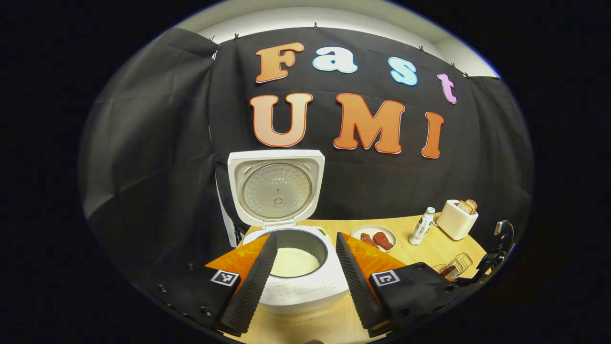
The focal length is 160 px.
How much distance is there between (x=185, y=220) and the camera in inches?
22.66

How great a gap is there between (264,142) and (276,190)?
46.8 centimetres

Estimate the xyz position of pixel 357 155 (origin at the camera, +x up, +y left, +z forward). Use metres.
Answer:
(0.109, -0.251, 0.698)

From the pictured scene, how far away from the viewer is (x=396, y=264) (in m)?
0.075

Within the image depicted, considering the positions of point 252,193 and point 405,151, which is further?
point 405,151

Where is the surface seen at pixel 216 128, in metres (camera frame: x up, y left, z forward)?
(0.319, 0.538, 0.777)

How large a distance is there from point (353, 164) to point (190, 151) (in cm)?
85.8

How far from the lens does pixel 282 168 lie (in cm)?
37.4

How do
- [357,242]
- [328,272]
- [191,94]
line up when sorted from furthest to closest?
[191,94] → [328,272] → [357,242]

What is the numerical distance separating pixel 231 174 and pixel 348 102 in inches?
23.97

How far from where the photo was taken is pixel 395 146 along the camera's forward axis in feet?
2.137

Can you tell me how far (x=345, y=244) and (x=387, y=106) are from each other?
0.743 metres

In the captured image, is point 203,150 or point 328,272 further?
point 203,150

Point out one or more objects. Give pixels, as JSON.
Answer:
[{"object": "cooker", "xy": [305, 286]}]

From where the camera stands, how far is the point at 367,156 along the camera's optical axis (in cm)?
69.1

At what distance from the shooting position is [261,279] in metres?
0.084

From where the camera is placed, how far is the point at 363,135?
0.661 metres

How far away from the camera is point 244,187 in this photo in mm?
370
